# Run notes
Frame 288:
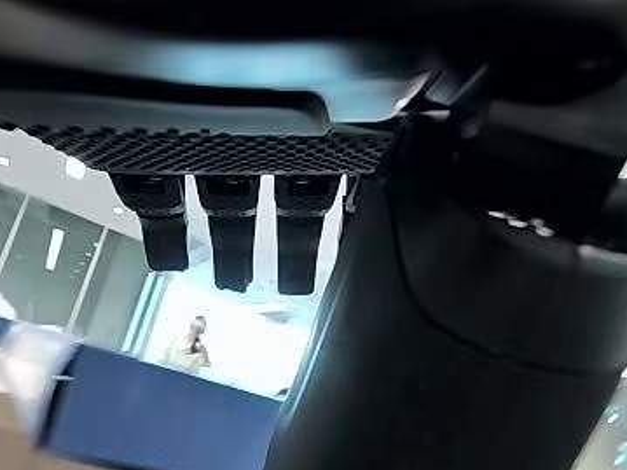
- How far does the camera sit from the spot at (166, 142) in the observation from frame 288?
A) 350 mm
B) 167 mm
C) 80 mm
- C)
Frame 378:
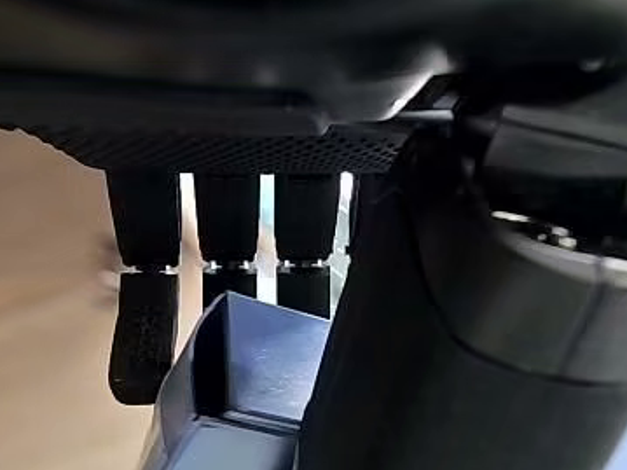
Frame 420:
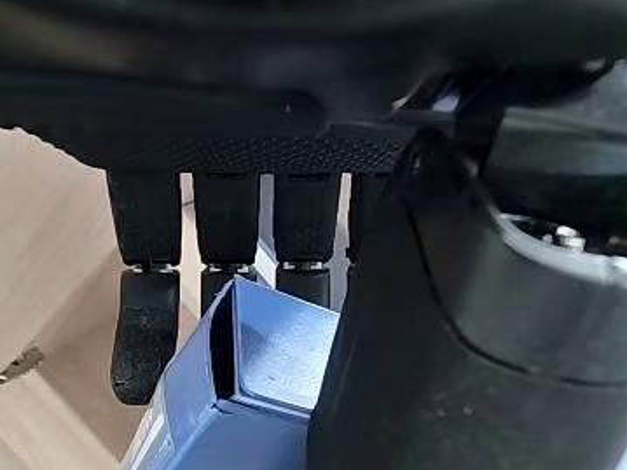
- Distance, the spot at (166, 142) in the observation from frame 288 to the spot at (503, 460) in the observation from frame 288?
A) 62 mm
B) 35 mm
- A)
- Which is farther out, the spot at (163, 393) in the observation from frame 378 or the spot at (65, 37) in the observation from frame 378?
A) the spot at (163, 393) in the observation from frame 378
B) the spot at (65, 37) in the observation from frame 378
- A)
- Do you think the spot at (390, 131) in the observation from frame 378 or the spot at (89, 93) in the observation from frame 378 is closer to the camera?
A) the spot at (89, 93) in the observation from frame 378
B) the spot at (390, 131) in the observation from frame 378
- A)
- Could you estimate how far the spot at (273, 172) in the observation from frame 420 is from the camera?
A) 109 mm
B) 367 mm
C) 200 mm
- A)
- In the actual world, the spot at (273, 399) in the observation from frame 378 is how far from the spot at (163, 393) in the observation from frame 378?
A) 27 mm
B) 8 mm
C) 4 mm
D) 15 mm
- A)
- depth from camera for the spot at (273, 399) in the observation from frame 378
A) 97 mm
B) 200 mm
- A)
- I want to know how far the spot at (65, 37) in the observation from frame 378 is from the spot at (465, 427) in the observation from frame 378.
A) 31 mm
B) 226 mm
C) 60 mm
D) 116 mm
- C)
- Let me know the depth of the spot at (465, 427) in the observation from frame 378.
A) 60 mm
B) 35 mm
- A)
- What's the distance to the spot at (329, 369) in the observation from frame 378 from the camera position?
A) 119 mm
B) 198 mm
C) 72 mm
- C)
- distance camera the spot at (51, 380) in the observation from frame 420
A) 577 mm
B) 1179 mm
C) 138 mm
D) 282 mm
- A)
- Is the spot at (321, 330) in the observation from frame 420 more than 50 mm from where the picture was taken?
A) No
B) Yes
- B)
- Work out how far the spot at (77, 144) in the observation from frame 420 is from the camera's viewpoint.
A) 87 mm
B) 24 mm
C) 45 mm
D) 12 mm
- A)
